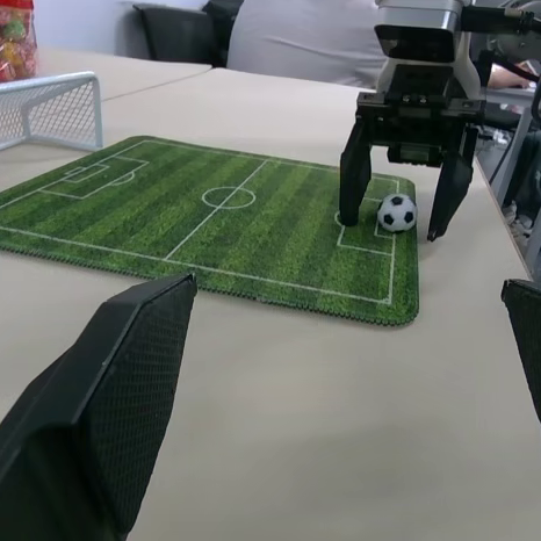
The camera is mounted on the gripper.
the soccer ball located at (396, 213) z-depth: 27.2 cm
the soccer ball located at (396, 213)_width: 2.3 cm
